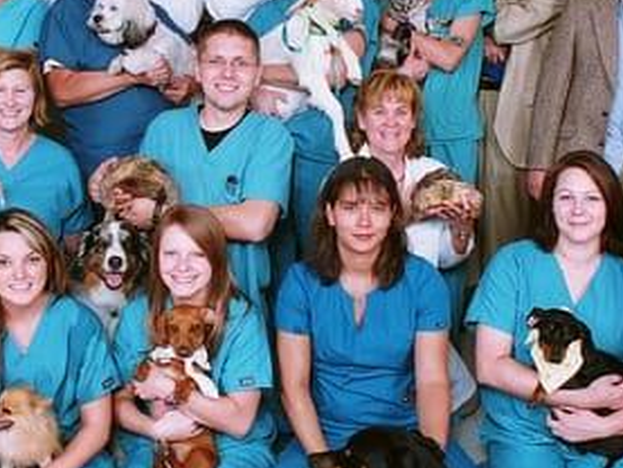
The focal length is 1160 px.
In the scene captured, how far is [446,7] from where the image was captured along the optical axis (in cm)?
339

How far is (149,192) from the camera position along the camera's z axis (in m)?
2.82

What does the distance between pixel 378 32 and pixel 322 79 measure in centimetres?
44

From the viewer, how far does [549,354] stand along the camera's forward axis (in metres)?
2.56

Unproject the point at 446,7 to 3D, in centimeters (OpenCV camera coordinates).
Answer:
(39, -66, 339)

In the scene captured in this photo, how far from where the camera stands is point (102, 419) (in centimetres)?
263

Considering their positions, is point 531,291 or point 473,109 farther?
point 473,109

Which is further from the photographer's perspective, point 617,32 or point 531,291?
point 617,32

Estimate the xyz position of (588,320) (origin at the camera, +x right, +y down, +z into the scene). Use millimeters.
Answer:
(625, 196, 2676)

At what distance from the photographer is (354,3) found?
10.4 feet

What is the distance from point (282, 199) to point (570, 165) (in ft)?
2.39

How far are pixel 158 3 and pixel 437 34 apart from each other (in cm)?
81

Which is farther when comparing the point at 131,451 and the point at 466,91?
the point at 466,91

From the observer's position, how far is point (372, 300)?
2.71 m

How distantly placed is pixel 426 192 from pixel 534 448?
696mm

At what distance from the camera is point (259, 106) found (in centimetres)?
322

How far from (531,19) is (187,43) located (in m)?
1.02

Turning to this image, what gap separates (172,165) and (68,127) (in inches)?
15.7

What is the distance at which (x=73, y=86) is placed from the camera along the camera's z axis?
3100 mm

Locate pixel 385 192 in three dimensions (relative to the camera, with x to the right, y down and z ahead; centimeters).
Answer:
(17, -9, 264)

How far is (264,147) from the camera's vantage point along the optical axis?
9.60 feet
